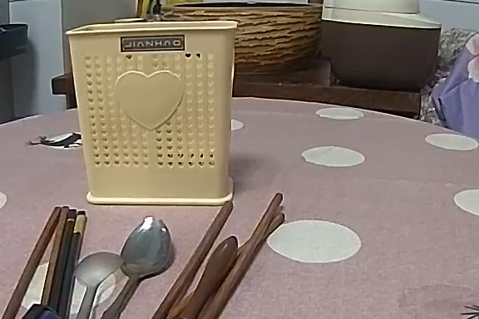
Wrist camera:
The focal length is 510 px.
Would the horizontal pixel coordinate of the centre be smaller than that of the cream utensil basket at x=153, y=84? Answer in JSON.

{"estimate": "no"}

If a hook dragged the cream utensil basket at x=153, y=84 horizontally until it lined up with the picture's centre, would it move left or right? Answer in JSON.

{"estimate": "right"}

